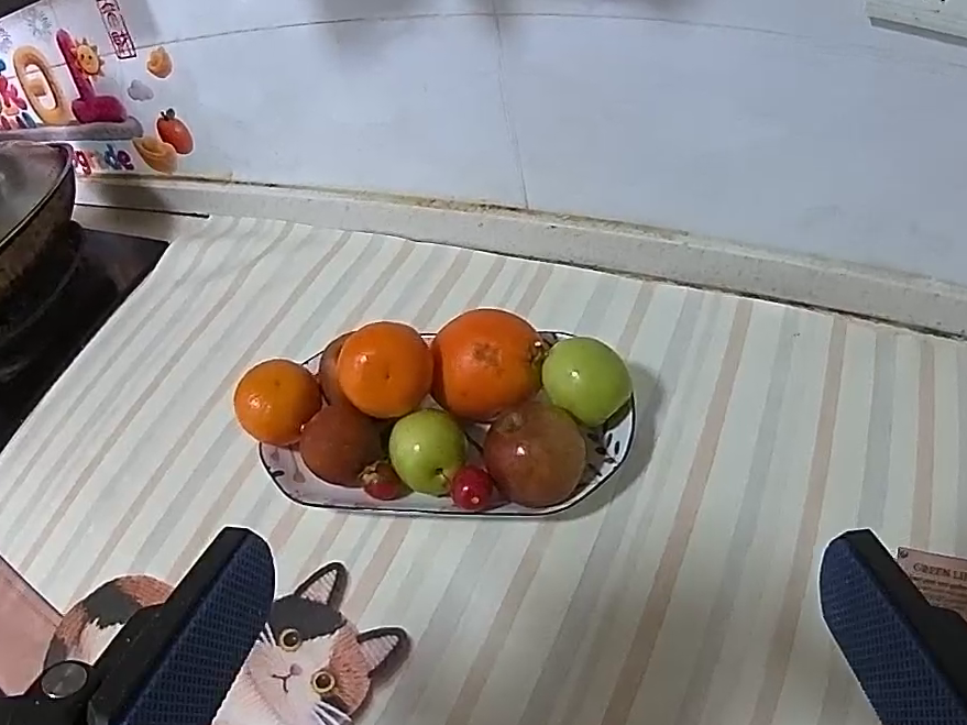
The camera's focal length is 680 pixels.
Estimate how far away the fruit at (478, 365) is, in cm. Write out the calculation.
Real size ≈ 7.0 cm
Edge pixels: (433, 365), (539, 365)
Size in the image = 539 - 433 = 106 px
Distance from the camera = focal length * real size / size in the image = 680 * 7.0 / 106 = 44.9 cm
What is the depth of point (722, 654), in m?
0.363
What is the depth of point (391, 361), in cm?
42.6
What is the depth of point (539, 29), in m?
0.464
